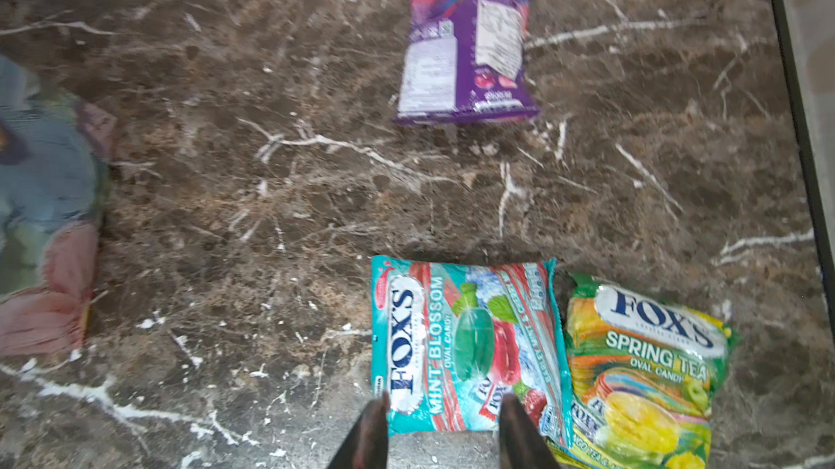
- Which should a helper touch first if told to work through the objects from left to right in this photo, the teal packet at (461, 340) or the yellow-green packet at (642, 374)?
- the teal packet
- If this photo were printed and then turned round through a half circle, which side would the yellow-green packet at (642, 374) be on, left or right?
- left
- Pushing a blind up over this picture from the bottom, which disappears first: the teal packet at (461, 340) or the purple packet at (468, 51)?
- the teal packet
